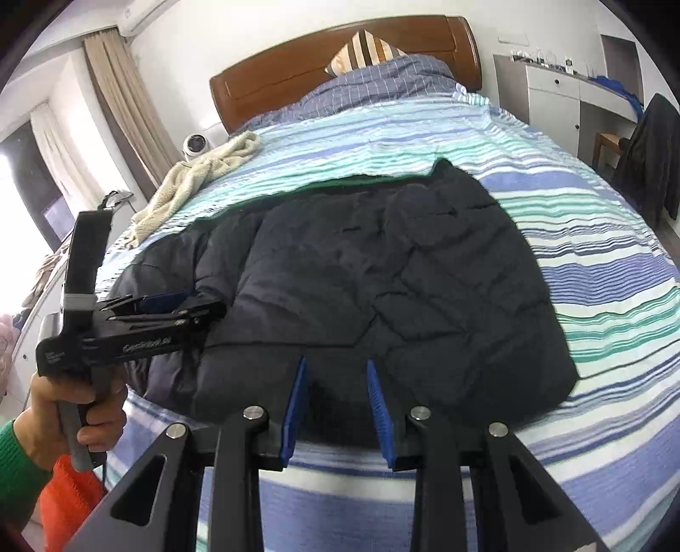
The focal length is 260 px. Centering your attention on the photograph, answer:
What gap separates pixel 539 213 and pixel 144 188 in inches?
96.72

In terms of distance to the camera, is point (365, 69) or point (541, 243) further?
point (365, 69)

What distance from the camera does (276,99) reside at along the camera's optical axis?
1336mm

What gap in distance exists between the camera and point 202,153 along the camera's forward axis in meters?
1.65

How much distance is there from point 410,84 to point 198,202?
112.0cm

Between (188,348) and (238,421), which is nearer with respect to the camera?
(238,421)

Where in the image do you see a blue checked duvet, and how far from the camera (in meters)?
(374, 85), 0.995 meters

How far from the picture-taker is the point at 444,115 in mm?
637

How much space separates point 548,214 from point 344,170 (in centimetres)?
36.8

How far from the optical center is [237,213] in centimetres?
28.0

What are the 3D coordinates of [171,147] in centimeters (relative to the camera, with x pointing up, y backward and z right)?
(128.7, -170.8, -145.4)

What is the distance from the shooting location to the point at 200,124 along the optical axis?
5.218 feet

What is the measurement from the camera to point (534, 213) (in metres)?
0.24

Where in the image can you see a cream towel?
(199, 174)

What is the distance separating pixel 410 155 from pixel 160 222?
25.54 inches

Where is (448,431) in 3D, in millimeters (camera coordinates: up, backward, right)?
(-41, -63, 33)

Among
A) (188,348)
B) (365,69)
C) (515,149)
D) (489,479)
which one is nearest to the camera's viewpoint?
(489,479)

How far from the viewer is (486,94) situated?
114.2 centimetres

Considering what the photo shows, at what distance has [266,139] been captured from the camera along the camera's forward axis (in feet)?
3.27

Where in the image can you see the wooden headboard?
[297,68]
